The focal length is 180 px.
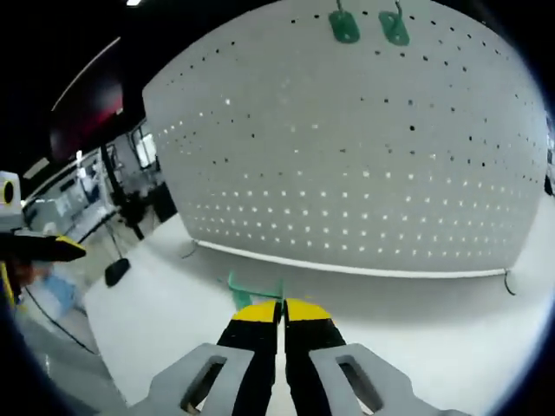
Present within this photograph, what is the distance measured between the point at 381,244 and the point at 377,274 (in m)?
0.06

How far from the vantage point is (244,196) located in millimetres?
264

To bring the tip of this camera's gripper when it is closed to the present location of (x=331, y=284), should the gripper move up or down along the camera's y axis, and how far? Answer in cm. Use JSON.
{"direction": "down", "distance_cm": 4.8}

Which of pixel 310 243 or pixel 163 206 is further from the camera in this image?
pixel 163 206

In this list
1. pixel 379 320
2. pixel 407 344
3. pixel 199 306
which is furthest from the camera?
pixel 199 306

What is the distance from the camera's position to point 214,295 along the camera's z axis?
263mm

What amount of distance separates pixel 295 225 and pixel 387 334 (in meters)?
0.19

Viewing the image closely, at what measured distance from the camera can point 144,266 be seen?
35.1cm

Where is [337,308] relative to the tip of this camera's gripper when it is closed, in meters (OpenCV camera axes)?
(0.064, 0.068, 0.084)

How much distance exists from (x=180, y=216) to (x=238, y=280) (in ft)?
0.68

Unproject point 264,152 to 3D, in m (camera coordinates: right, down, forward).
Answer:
(-0.019, -0.076, 0.214)

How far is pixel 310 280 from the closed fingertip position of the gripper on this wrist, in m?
0.15

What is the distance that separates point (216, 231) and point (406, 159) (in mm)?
332

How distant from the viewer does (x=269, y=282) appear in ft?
0.90

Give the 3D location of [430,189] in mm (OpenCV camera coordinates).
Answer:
(166, -28, 152)

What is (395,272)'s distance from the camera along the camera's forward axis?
231mm

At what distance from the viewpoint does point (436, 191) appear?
15.0 cm

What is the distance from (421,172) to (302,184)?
0.14 meters

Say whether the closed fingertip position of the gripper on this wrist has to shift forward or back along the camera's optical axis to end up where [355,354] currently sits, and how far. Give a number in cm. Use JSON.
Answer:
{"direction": "back", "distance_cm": 8.0}

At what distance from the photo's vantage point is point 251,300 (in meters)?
0.25

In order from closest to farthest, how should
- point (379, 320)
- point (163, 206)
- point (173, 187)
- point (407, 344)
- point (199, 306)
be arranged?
point (407, 344) < point (379, 320) < point (199, 306) < point (173, 187) < point (163, 206)

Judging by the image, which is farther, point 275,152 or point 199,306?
point 199,306

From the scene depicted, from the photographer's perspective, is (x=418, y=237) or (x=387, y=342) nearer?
(x=387, y=342)

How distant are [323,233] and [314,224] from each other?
0.057ft

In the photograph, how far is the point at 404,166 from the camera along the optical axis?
6.13 inches

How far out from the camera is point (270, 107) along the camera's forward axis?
17.9cm

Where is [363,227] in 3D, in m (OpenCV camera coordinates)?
(0.104, 0.016, 0.214)
